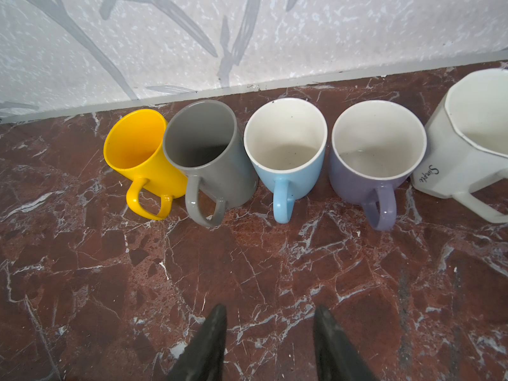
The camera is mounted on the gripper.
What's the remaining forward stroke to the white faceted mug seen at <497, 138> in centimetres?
14.9 cm from the fingertips.
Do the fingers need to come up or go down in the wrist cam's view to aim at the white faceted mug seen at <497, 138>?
Up.
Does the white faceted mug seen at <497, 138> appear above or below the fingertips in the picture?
In the picture, the white faceted mug seen at <497, 138> is above the fingertips.
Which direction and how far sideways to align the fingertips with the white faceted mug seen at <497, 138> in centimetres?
Roughly 23.4 cm right for the white faceted mug seen at <497, 138>.
